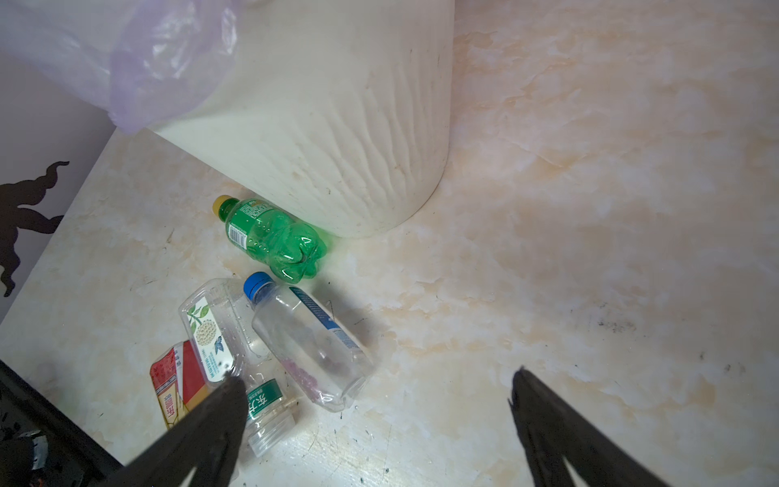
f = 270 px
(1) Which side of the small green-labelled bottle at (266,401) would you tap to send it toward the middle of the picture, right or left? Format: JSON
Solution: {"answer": "left"}
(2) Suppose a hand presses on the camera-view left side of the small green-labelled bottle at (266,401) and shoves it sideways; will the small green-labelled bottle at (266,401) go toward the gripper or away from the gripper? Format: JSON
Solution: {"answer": "toward the gripper"}
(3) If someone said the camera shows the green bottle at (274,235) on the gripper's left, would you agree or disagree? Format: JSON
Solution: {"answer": "agree"}
